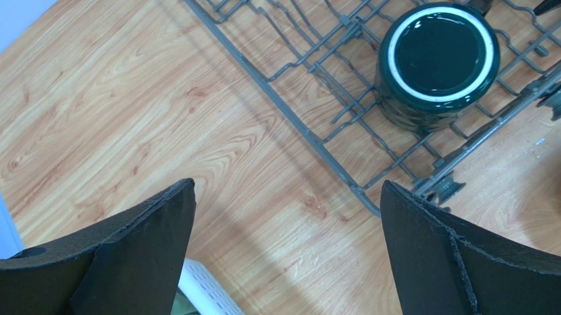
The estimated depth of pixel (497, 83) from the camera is 0.31 meters.
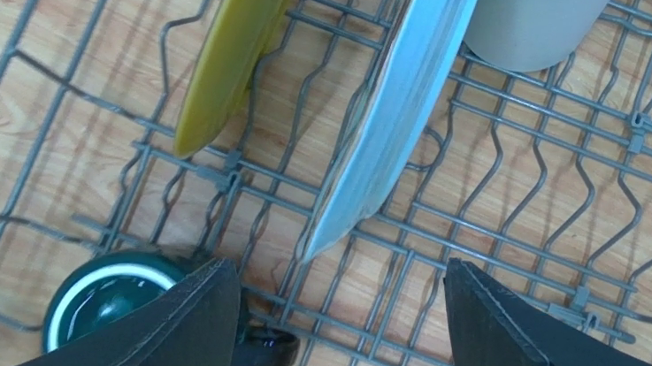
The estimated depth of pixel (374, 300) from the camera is 0.35 meters.
